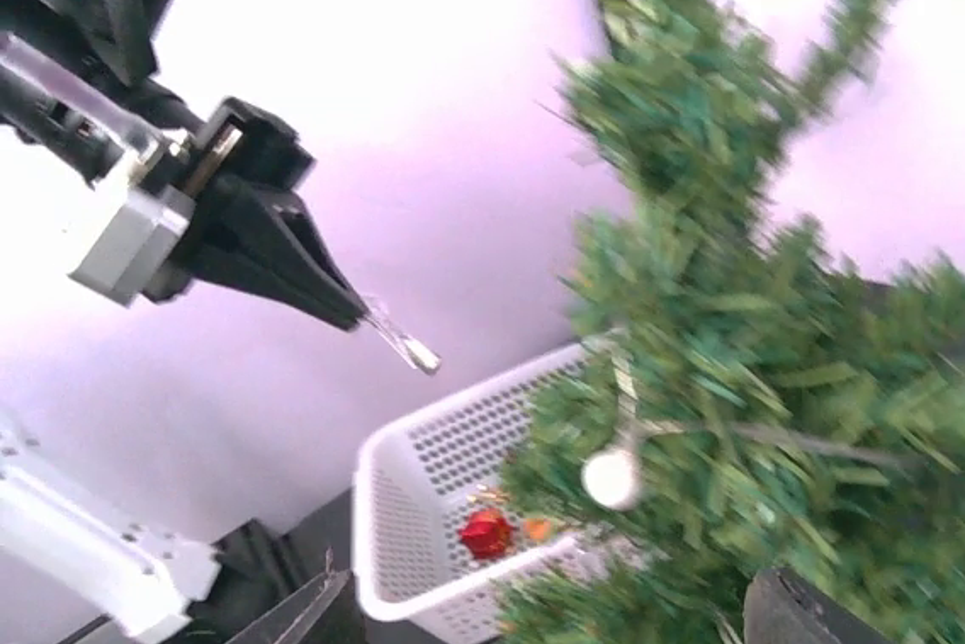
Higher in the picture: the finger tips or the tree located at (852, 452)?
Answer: The tree located at (852, 452).
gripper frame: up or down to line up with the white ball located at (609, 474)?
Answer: down
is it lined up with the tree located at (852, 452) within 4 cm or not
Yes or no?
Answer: No.
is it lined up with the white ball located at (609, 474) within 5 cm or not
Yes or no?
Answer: Yes.
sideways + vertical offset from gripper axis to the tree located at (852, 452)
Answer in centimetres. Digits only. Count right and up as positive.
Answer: (8.4, -3.0)
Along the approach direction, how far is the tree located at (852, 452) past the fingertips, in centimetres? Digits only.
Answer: 8.6
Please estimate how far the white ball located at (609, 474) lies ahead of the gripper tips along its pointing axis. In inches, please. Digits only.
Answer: 3.1
